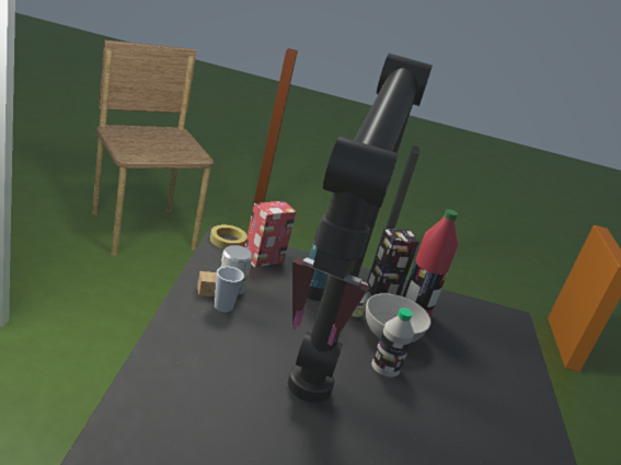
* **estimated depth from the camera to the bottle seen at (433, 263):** 1.66 m
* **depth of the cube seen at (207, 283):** 1.60 m
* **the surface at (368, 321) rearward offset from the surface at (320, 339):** 0.28 m
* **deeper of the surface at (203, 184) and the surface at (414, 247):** the surface at (203, 184)
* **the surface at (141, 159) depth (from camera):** 2.76 m
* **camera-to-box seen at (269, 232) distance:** 1.76 m
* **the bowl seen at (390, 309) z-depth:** 1.70 m
